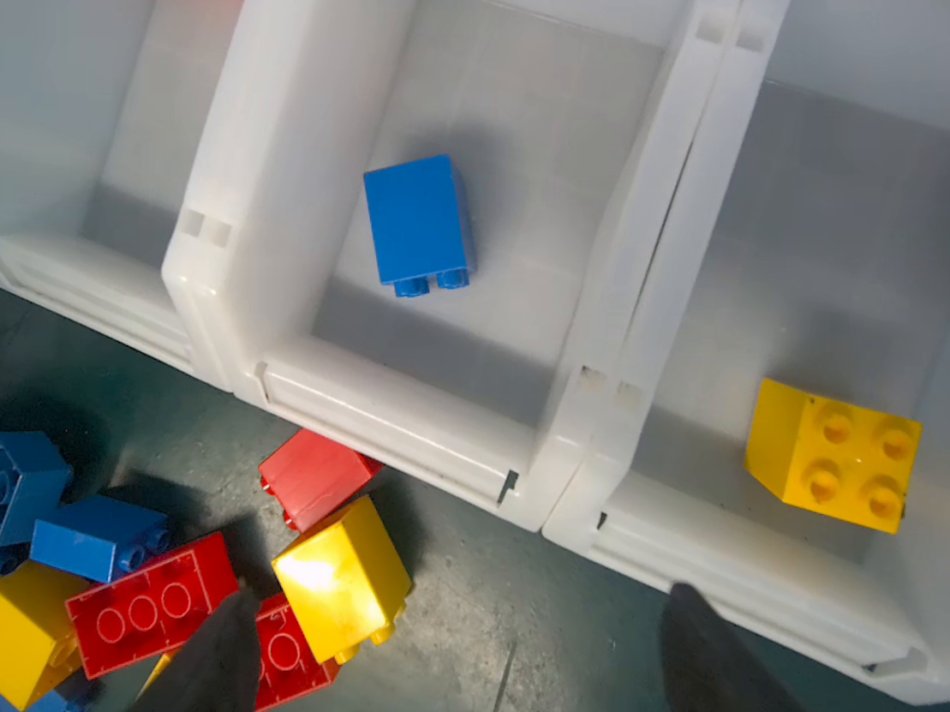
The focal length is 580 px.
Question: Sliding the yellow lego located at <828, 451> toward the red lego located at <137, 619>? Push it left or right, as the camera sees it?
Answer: left

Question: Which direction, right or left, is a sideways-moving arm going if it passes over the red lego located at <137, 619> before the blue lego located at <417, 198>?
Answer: right

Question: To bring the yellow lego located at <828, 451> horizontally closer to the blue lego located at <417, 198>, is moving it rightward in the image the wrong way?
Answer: yes

